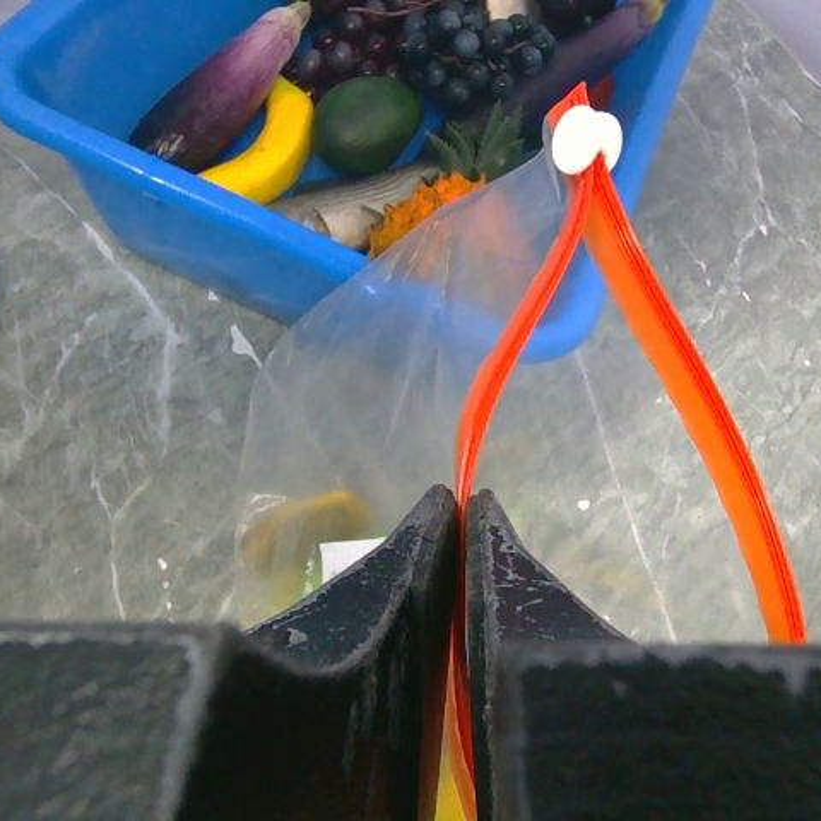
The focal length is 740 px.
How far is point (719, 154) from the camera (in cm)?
62.3
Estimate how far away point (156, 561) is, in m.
0.378
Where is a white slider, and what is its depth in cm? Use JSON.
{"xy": [585, 141], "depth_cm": 17.0}
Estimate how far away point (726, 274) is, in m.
0.566
